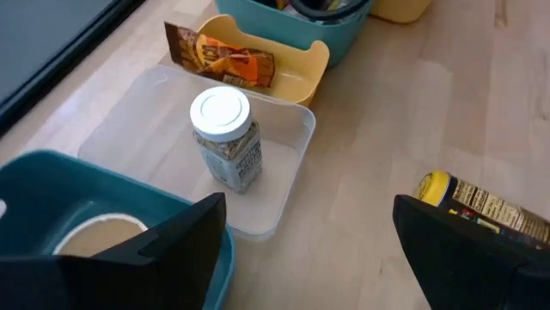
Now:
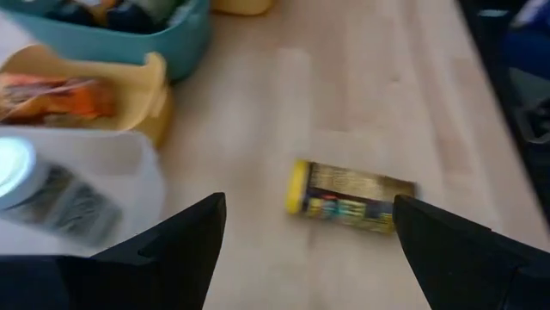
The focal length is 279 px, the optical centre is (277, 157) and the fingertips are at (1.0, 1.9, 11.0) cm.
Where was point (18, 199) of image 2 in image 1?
[233, 137]
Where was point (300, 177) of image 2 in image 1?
[440, 186]
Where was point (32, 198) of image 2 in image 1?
[237, 139]
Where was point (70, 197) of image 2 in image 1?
[250, 147]
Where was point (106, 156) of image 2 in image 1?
[273, 122]
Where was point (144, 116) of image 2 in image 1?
[310, 94]
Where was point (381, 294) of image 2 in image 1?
out of view
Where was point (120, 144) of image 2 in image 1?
[289, 114]
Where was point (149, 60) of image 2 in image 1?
[312, 47]
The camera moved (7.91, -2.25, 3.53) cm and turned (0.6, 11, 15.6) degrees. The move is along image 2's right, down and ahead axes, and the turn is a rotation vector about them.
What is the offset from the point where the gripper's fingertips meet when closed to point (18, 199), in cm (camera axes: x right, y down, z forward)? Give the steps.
Match in image 1: (233, 137)
Lens distortion: small
With the camera's turn undone = (233, 137) rotated by (-0.6, -11, -15.6) degrees = (173, 160)
Parallax in x = 173 - 18 = 155 px
Pixels from centre = 173 - 277 = -104 px
Depth = (focal length * move right - pixels from centre * move ahead) / parallax = (279 * 7.91 - (-104) * 3.53) / 155 = (2206.89 - (-367.12)) / 155 = 2574.01 / 155 = 16.6 cm
Right of the camera: about -15.6 cm
Down from the camera: about 2.5 cm
Offset = (right, down, depth) - fingertips = (-15.6, 2.5, 16.6) - (1.0, 1.9, 11.0) = (-16.6, 0.6, 5.6) cm
Would closing now pinch that exact spot? no
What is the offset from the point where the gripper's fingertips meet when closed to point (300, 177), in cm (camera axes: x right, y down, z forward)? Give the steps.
Match in image 1: (440, 186)
Lens distortion: small
With the camera's turn undone = (440, 186) rotated by (-0.6, -11, -15.6) degrees = (377, 152)
Parallax in x = 377 - 300 = 77 px
Pixels from centre = 377 - 277 = 100 px
Depth = (focal length * move right - pixels from centre * move ahead) / parallax = (279 * 7.91 - 100 * 3.53) / 77 = (2206.89 - 353) / 77 = 1853.89 / 77 = 24.1 cm
Right of the camera = (x - centre x) * depth / focal length = (300 - 277) * 24.1 / 279 = 2.0 cm
Down from the camera = (y - centre y) * depth / focal length = (177 - 157) * 24.1 / 279 = 1.7 cm
Offset = (right, down, depth) - fingertips = (2.0, 1.7, 24.1) - (1.0, 1.9, 11.0) = (1.0, -0.2, 13.1) cm
Would closing now pinch that exact spot? no
